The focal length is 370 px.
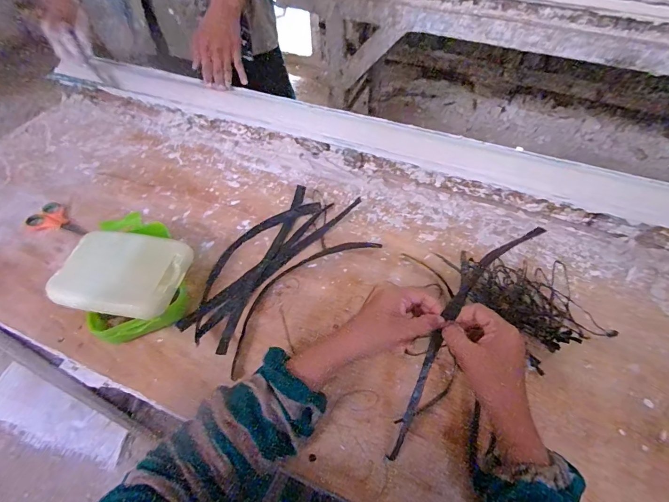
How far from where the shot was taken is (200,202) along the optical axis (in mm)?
640

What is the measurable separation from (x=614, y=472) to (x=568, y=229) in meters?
0.33

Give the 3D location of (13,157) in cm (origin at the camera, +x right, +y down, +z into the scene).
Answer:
(-62.2, -18.1, 72.4)

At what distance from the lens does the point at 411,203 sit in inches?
24.93

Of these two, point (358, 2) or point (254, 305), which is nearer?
point (254, 305)

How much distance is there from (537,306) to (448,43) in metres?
2.07

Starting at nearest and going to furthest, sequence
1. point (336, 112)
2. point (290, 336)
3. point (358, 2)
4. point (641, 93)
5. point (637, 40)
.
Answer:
point (290, 336), point (336, 112), point (637, 40), point (358, 2), point (641, 93)

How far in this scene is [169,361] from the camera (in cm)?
46.4

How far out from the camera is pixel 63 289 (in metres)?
0.45

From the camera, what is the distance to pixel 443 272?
21.43 inches

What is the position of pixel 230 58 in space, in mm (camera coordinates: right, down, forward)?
(-215, -399, 775)

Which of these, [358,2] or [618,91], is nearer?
[358,2]

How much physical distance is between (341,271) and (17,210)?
1.910ft

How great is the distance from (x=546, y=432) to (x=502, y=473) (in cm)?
12.1

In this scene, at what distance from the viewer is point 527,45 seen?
1.18 meters

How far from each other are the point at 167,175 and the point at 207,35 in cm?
30.7

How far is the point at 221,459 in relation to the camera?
35.2 cm

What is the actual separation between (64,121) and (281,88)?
55.1 centimetres

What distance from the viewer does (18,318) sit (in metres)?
0.52

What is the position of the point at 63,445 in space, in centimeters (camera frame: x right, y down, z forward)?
(-84.9, 61.0, 116.9)

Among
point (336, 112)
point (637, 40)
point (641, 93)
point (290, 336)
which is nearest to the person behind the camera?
point (290, 336)

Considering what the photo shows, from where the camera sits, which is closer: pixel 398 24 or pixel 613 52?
pixel 613 52

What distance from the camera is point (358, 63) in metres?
1.43
